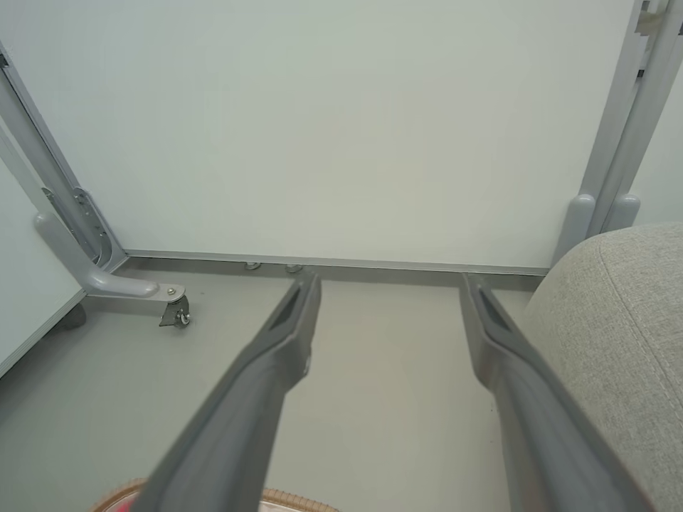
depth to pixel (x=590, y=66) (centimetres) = 42.1
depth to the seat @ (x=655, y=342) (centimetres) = 21.4
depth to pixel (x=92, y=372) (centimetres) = 69.0
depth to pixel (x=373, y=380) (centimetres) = 58.8
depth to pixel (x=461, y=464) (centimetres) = 45.9
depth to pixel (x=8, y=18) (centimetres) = 57.1
